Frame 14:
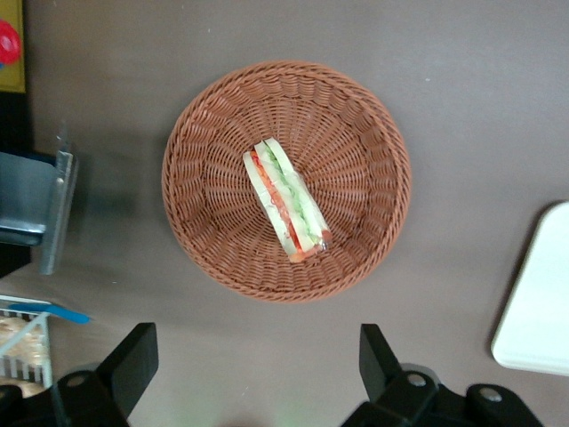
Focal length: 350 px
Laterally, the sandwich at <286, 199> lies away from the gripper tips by 0.5 in to the right.
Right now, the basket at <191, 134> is 11.8 in from the gripper tips.
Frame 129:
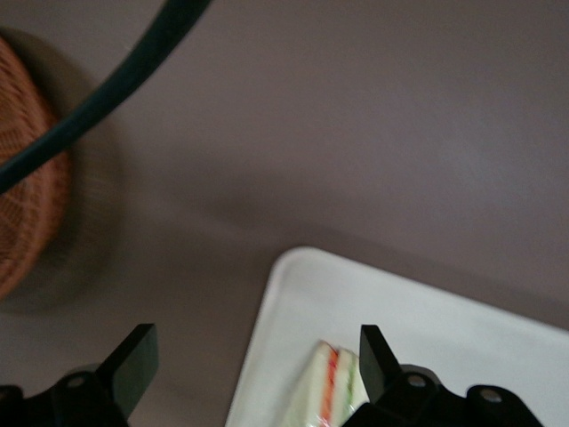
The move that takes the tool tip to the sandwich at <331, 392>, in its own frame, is 2.1 in to the right, 5.2 in down and 5.3 in forward.
